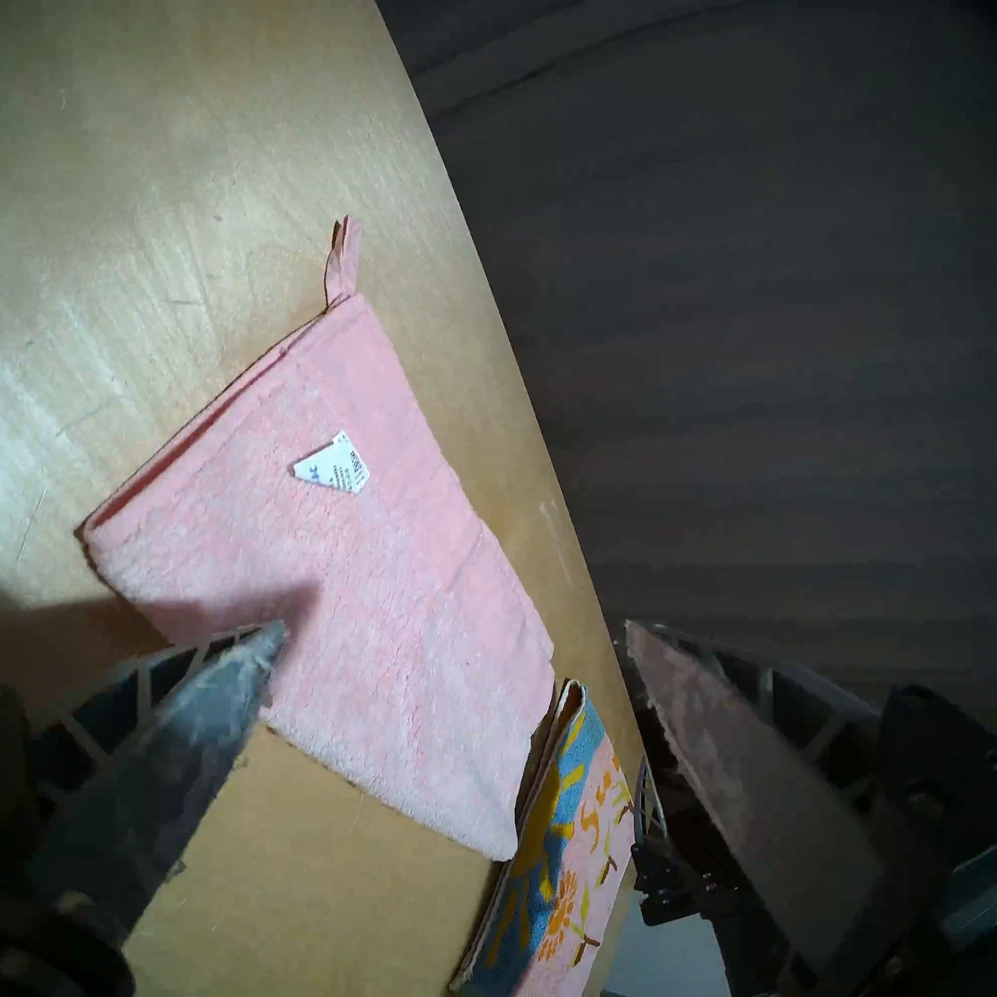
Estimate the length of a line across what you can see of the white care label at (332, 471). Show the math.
Real size ≈ 2.3 cm
Opposite edges: (318, 451), (346, 491)
Size in the image = √((346 − 318)² + (491 − 451)²) = 49 px
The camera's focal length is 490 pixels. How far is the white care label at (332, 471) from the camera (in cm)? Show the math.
Distance = focal length × real size ÷ size in the image = 490 × 2.3 ÷ 49 = 23.0 cm
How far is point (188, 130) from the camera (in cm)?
16.9
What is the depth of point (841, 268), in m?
0.67
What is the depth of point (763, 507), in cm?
96.1
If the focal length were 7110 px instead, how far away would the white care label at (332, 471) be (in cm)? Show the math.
Distance = focal length × real size ÷ size in the image = 7110 × 2.3 ÷ 49 = 333.7 cm
